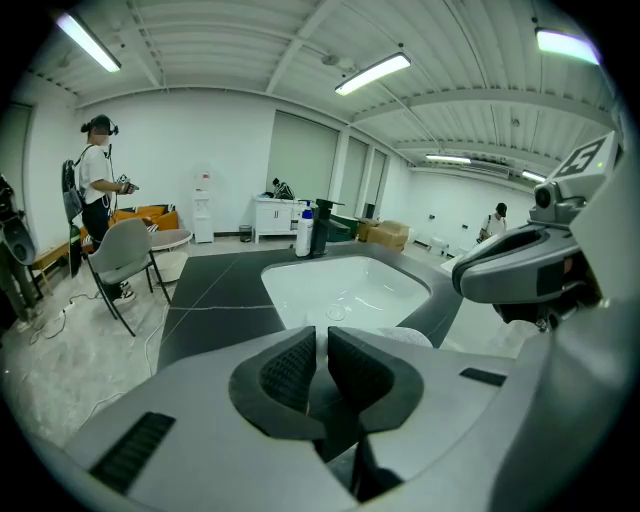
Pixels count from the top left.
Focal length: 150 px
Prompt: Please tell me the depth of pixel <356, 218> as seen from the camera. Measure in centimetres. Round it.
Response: About 384 centimetres.

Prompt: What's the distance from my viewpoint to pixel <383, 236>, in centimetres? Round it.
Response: The camera is 316 centimetres from pixel <383, 236>.

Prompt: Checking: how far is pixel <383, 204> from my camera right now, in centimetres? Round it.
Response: It's 462 centimetres away.

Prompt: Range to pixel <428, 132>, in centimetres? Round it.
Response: Its depth is about 244 centimetres.

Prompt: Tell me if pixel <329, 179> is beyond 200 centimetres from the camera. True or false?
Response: true

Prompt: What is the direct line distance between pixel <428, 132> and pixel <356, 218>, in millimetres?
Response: That's roughly 2768 millimetres.

